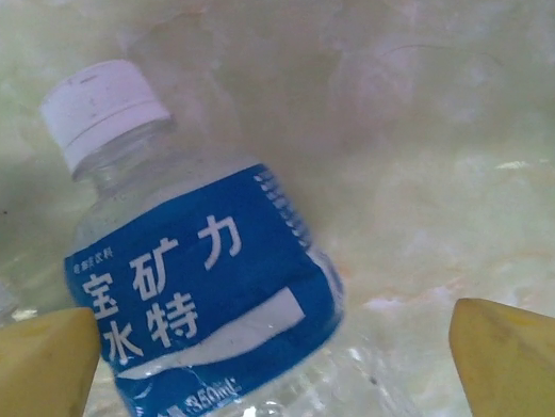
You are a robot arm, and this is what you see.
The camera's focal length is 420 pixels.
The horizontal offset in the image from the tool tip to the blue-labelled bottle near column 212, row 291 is 1.3 cm to the left.
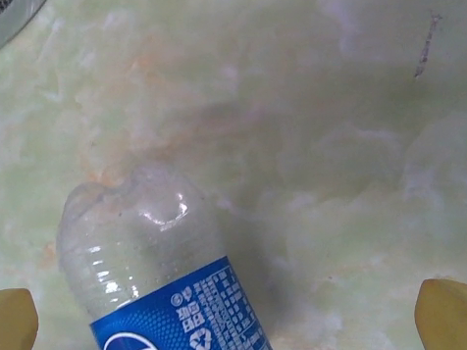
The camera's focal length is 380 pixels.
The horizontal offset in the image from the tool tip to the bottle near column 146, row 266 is 2.7 cm to the left.
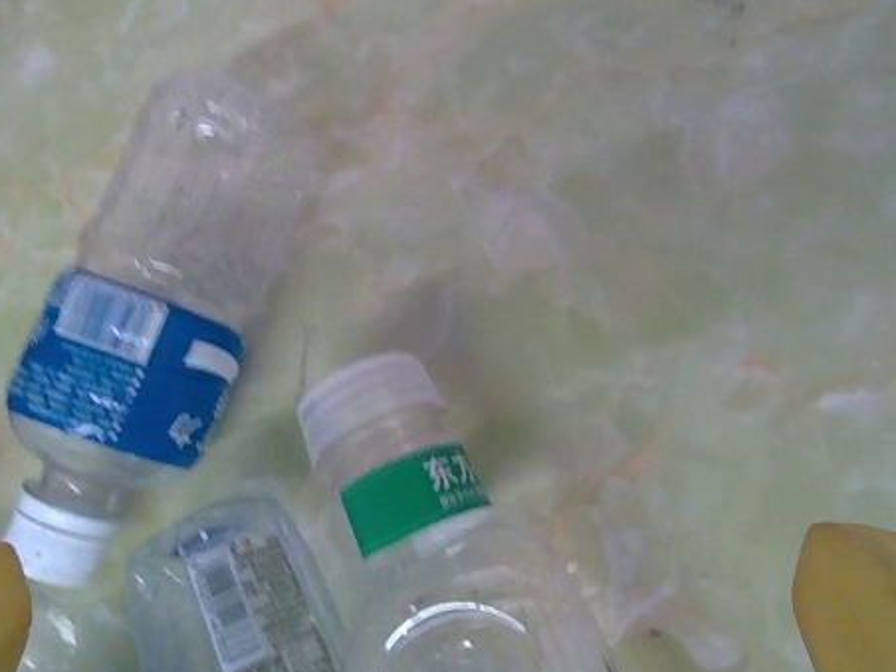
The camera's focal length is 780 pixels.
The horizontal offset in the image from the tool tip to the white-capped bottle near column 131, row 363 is 7.7 cm to the left.
